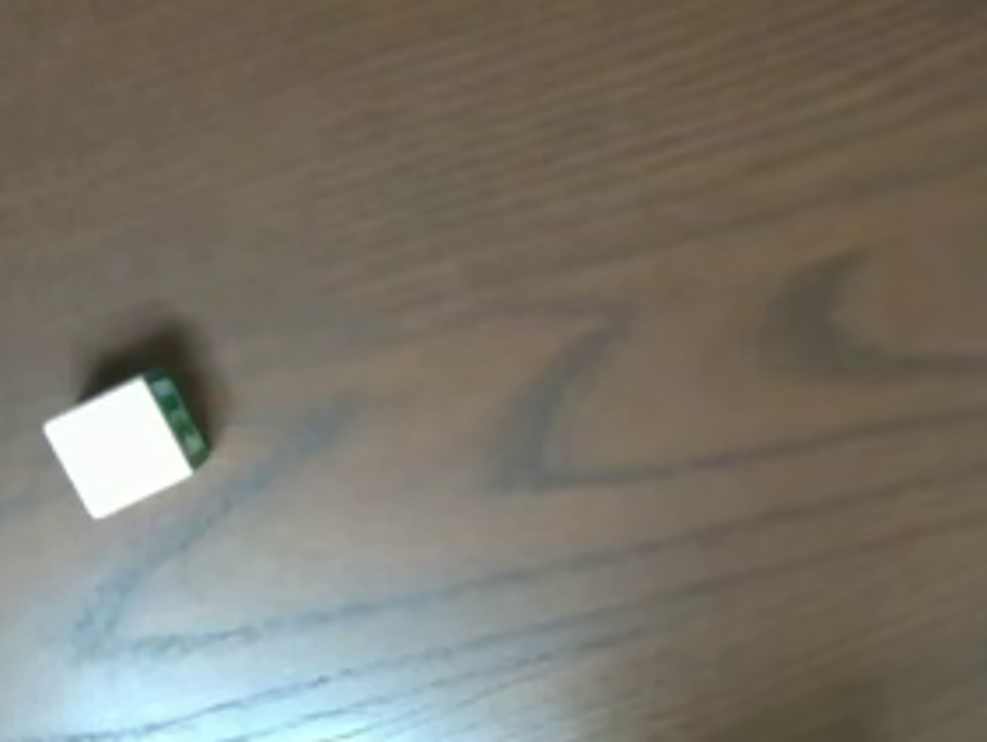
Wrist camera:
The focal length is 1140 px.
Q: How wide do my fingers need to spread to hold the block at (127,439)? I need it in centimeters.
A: 3.6 cm
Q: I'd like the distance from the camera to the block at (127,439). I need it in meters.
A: 0.308 m
